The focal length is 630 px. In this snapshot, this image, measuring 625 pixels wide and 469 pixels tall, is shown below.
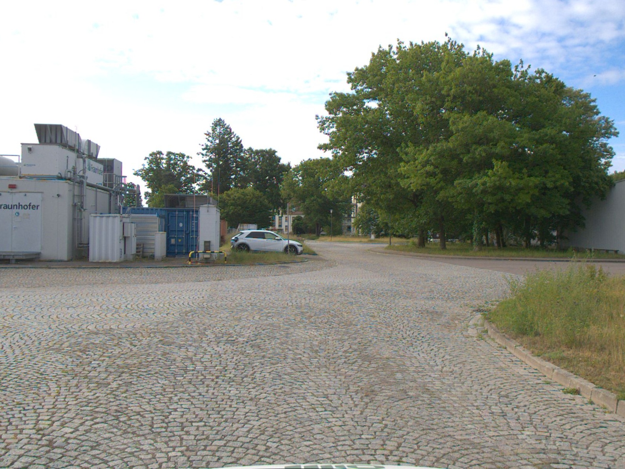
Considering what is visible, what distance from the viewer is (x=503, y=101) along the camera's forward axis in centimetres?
4743

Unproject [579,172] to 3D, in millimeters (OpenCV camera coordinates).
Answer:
(19164, -4232, 45610)

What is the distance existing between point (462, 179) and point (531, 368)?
3951 centimetres

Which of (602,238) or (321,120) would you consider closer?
(602,238)

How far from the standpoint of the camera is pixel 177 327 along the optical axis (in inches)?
405

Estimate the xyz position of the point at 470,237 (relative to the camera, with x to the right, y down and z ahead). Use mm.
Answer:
(13493, 246, 54270)

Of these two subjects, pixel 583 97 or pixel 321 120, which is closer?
pixel 583 97

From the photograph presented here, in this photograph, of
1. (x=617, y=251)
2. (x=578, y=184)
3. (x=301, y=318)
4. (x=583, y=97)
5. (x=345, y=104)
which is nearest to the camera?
(x=301, y=318)

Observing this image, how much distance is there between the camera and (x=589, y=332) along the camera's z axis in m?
9.44

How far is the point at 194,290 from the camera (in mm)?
16431

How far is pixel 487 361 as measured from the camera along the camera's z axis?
8.48m

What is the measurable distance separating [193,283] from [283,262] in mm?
12947

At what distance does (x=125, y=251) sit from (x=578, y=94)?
129ft

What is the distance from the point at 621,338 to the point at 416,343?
2887 millimetres

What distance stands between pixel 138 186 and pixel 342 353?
111 feet

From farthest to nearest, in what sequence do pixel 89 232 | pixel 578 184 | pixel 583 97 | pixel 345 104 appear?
pixel 345 104, pixel 583 97, pixel 578 184, pixel 89 232

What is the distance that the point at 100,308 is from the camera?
12353 millimetres

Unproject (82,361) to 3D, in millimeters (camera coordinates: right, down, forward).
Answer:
(-2716, 1426, 7400)

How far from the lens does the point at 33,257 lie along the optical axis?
27.4m

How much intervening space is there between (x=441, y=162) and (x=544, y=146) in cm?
657

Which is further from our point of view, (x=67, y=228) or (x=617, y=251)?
(x=617, y=251)

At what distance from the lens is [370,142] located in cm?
4988

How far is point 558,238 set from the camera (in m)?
54.6
